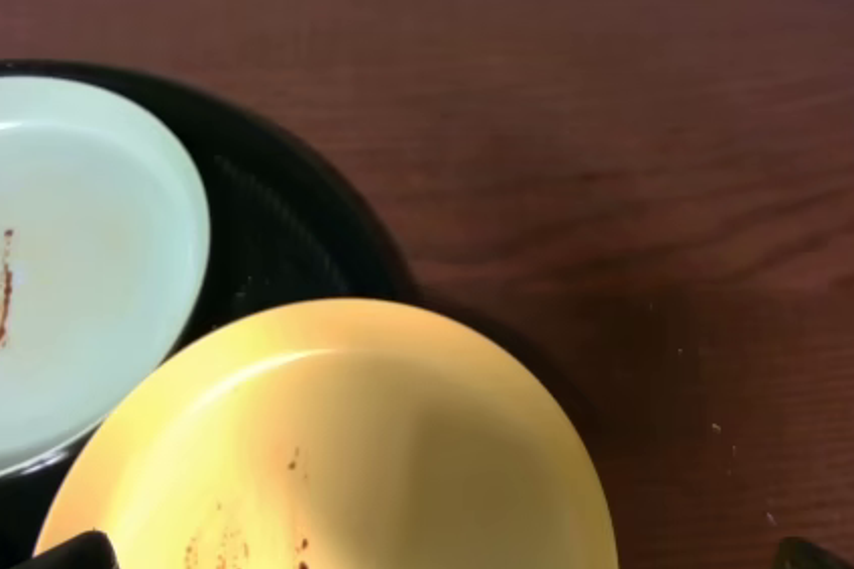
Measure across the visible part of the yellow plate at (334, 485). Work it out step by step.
True span ≈ 17.8 cm
Edge pixels: (51, 510), (606, 510)
Span in pixels = 606 - 51 = 555 px
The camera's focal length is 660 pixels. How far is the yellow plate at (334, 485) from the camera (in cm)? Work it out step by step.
Distance = focal length * true span / span in pixels = 660 * 17.8 / 555 = 21.2 cm
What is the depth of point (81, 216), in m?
0.285
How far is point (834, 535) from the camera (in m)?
0.246
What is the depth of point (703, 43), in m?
0.353
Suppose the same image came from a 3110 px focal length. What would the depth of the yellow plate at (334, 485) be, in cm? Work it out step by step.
Distance = focal length * true span / span in pixels = 3110 * 17.8 / 555 = 99.7 cm
